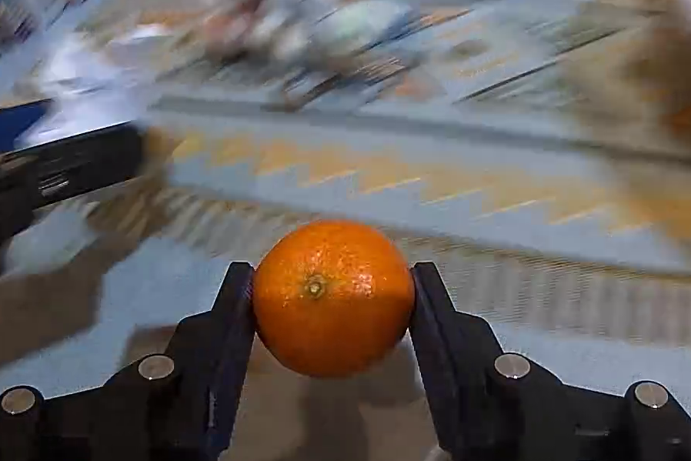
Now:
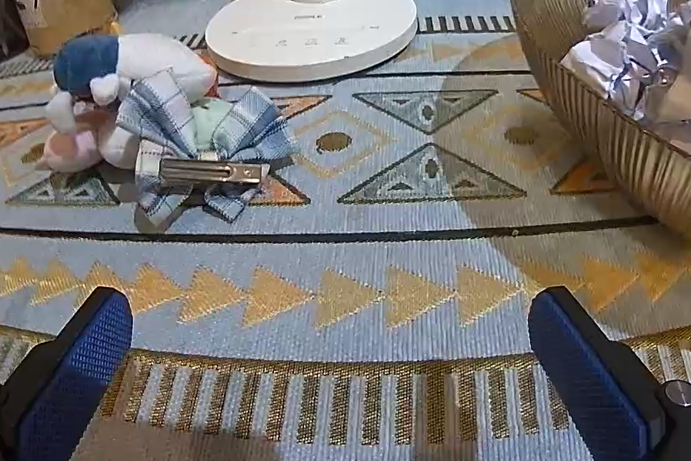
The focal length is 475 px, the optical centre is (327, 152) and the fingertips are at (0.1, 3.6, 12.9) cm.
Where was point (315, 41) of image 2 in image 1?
out of view
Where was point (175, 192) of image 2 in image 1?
[314, 74]
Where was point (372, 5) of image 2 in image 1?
out of view
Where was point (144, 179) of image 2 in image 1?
[287, 61]
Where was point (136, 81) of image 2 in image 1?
out of view
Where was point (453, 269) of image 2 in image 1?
[559, 173]
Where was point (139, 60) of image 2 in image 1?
out of view
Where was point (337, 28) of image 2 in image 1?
out of view
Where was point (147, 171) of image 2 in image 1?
[291, 55]
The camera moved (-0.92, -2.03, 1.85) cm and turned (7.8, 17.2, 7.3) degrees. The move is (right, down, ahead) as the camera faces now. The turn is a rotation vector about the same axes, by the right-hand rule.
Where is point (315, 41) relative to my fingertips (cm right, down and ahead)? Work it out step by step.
Same point in image 1: out of view, so can't triangulate
Depth by eye ~ 29.8 cm
Right of the camera = (x - centre x) * depth / focal length = (315 - 327) * 29.8 / 475 = -0.8 cm
Down from the camera = (y - centre y) * depth / focal length = (41 - 152) * 29.8 / 475 = -7.0 cm
From the fingertips = (right, down, depth) - fingertips = (-0.8, -7.0, 29.8) - (0.1, 3.6, 12.9) = (-0.9, -10.6, 16.9) cm
If I closed now, would that point be between the fingertips? no
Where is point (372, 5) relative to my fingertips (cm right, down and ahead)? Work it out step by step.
Same point in image 1: out of view, so can't triangulate
Depth by eye ~ 33.5 cm
Right of the camera ~ 3.3 cm
Down from the camera ~ -10.8 cm
From the fingertips = (right, down, depth) - fingertips = (3.3, -10.8, 33.5) - (0.1, 3.6, 12.9) = (3.2, -14.4, 20.6) cm
If I closed now, would that point be between the fingertips? no
